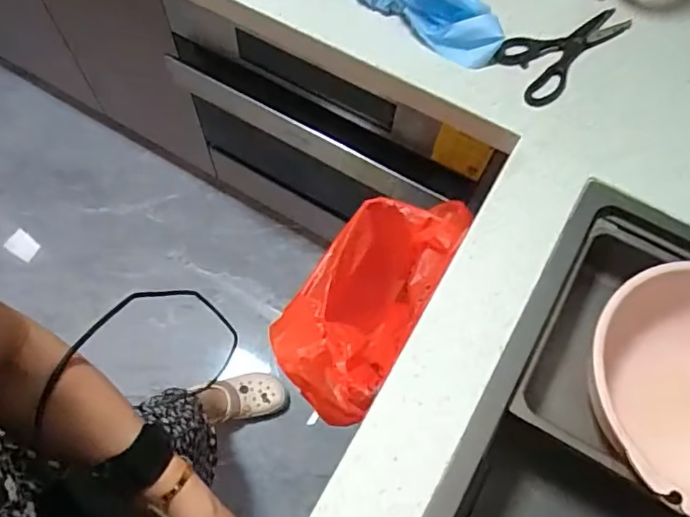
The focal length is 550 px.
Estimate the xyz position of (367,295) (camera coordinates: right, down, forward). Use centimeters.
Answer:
(3.5, 5.9, 89.4)

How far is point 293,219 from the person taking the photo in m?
1.441

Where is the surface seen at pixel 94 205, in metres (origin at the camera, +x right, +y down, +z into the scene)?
(-0.717, -0.153, 1.534)

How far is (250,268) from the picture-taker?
4.970 ft

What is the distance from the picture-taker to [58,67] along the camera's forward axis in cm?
131.2

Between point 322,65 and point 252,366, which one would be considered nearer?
point 322,65

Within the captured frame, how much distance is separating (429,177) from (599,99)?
0.885 feet

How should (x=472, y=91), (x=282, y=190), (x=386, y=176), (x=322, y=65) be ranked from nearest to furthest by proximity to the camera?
(x=472, y=91), (x=322, y=65), (x=386, y=176), (x=282, y=190)

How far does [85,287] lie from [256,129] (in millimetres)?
798

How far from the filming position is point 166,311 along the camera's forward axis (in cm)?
142.6

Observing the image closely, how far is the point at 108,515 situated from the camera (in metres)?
0.402

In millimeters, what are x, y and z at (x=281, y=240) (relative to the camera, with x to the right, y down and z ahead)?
(-180, -52, 1540)

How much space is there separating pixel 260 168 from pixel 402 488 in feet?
2.863

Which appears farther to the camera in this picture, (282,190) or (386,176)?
(282,190)

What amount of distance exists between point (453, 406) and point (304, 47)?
21.46 inches

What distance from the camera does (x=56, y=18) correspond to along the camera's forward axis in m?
1.112

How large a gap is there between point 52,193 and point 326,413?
128.1 centimetres

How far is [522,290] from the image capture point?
24.19 inches

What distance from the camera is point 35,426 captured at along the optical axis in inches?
15.58

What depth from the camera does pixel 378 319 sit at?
0.910m

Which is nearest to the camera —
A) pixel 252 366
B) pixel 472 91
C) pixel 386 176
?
pixel 472 91

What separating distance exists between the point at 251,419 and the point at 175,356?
294 millimetres

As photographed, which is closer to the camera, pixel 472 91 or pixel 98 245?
pixel 472 91
